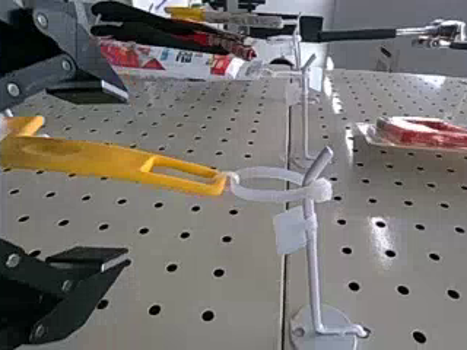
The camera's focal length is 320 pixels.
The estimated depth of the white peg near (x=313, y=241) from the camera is 12.7 centimeters.
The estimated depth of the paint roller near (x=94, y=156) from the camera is 12.8 centimeters.
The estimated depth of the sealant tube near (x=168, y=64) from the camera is 25.7 centimeters.
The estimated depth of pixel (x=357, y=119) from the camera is 39.9 centimeters.
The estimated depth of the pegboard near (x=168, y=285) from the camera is 18.9 centimeters.
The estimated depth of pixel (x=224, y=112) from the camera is 41.1 centimeters.
